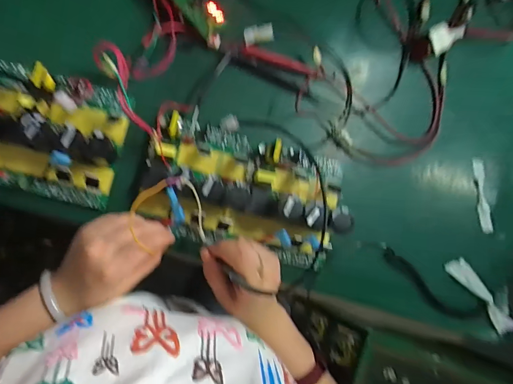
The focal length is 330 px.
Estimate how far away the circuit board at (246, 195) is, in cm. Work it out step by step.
Edge pixels: (146, 161), (354, 222)
True size ≈ 25.1 cm
Apparent size = sqrt((354 - 146)^2 + (222 - 161)^2) = 217 px
Depth = focal length * true size / apparent size = 330 * 25.1 / 217 = 38.2 cm
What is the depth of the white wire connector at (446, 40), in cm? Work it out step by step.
Edge pixels: (427, 33), (464, 33)
True size ≈ 5.0 cm
Apparent size = 464 - 427 = 37 px
Depth = focal length * true size / apparent size = 330 * 5.0 / 37 = 44.6 cm
